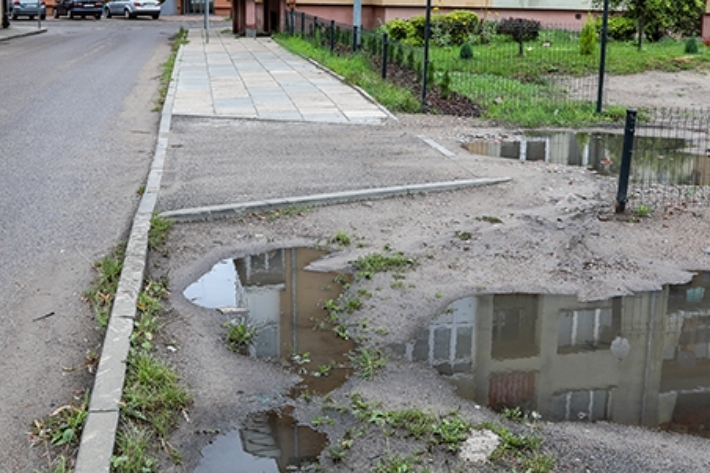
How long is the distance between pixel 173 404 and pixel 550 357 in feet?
6.59

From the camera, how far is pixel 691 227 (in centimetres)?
839

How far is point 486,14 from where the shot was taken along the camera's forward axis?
3343 centimetres

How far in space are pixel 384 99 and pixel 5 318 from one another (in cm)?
1030

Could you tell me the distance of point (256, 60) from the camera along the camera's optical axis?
24072mm

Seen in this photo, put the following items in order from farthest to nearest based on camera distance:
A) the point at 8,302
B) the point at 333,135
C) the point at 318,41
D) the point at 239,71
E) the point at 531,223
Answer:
1. the point at 318,41
2. the point at 239,71
3. the point at 333,135
4. the point at 531,223
5. the point at 8,302

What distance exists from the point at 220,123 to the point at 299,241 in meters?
6.21

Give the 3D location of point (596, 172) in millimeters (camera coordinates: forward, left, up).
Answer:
(10933, -2444, 653)

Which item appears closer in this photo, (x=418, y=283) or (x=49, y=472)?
(x=49, y=472)

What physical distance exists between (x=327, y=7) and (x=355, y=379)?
99.2ft

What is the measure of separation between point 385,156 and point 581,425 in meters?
6.81

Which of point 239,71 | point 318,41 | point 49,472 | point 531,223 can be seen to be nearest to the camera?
point 49,472

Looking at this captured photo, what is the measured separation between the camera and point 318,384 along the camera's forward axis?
5255 mm

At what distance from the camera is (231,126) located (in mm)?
13553

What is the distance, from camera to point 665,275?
713 centimetres

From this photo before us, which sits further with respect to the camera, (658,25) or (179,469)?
(658,25)

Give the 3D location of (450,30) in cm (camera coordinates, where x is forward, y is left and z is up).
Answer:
(2714, -240, 520)

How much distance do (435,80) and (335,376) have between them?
12.2m

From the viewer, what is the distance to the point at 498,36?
94.2ft

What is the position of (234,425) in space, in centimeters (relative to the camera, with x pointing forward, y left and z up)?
(481, 52, -82)

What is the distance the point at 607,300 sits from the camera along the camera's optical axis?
21.7 ft

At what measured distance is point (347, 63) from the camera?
2064cm

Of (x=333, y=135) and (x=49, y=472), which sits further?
(x=333, y=135)
